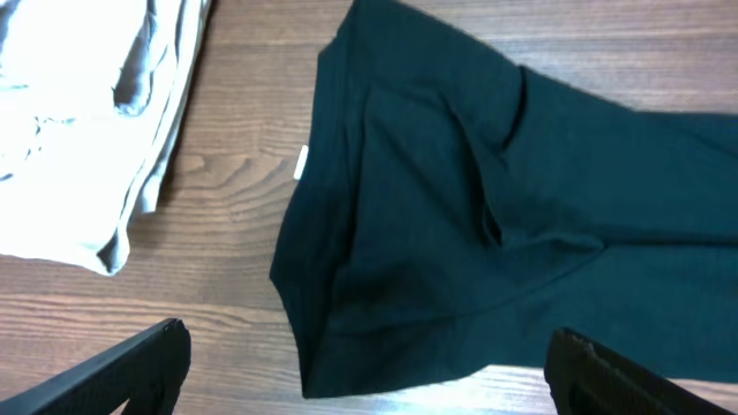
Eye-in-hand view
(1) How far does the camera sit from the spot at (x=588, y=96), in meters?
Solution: 0.267 meters
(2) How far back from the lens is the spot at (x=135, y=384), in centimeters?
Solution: 7.5 centimeters
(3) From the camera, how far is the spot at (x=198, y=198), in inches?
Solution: 12.1 inches
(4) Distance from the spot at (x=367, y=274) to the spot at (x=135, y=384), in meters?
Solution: 0.219 meters
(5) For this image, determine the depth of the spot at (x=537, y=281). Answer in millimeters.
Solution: 276 millimeters
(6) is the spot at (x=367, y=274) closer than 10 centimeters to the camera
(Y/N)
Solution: N
